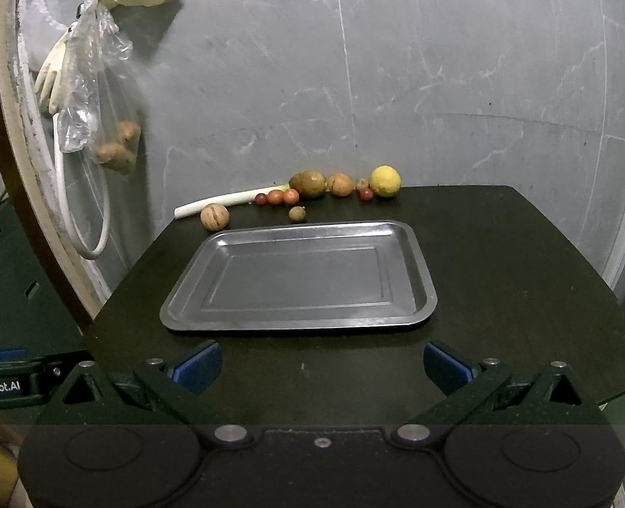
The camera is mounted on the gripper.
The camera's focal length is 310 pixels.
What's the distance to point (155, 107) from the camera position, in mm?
501 mm
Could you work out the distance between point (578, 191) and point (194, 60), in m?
0.845 m
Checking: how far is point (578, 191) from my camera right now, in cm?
50.7 cm
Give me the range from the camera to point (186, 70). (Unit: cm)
46.2 cm
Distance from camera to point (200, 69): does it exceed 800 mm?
No
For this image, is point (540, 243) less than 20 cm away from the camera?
No
